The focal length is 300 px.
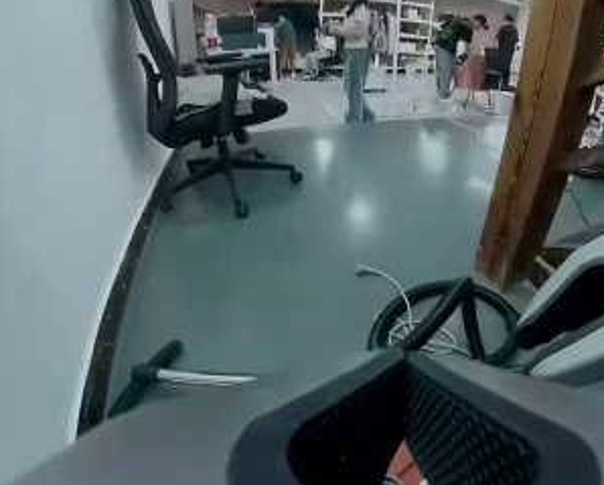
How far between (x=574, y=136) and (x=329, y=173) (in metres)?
1.300

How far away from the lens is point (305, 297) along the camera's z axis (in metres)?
0.997

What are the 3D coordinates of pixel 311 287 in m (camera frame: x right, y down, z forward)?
(0.027, 0.147, 1.026)

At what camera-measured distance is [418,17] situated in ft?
15.176

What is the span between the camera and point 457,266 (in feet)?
3.285

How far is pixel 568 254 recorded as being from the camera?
702 mm

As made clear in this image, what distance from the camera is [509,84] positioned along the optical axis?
3433 millimetres

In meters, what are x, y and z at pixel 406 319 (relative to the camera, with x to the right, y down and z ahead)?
(0.290, 0.229, 0.840)

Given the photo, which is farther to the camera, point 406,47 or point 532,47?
point 406,47

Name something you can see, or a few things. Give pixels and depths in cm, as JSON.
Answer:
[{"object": "office chair", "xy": [201, 110], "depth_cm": 118.1}]

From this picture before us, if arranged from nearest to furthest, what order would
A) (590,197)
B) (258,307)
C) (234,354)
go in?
(234,354) → (258,307) → (590,197)

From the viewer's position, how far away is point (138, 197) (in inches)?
52.58

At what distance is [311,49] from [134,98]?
210.52 inches

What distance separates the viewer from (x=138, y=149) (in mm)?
1372

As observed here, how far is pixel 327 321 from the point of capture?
907 millimetres

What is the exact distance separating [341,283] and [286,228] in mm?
404

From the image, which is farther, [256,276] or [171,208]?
[171,208]

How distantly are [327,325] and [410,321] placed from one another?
0.240m
